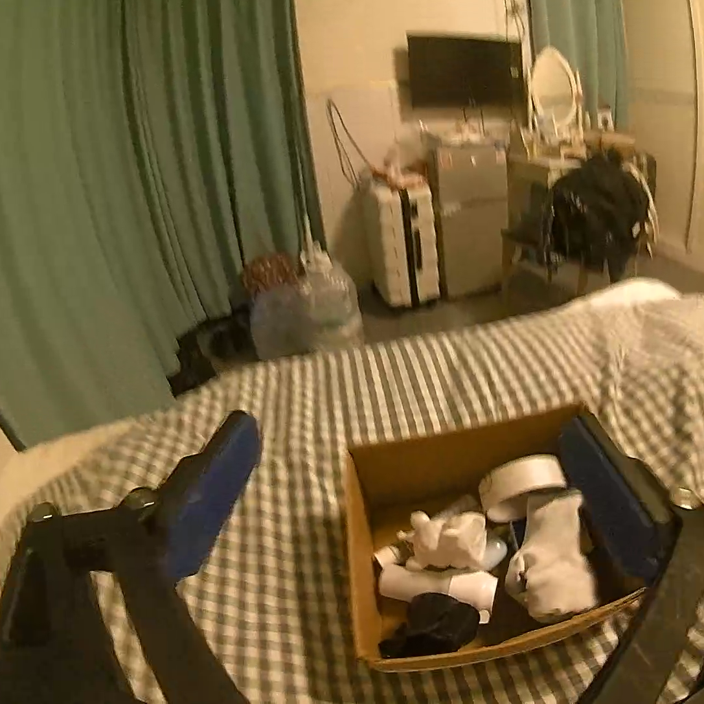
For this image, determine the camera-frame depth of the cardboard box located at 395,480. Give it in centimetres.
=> 35
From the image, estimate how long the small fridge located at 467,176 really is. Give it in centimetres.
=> 78
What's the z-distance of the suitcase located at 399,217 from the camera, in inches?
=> 71
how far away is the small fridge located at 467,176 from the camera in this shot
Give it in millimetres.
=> 1898
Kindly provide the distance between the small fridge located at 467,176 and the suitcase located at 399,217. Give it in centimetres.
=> 42
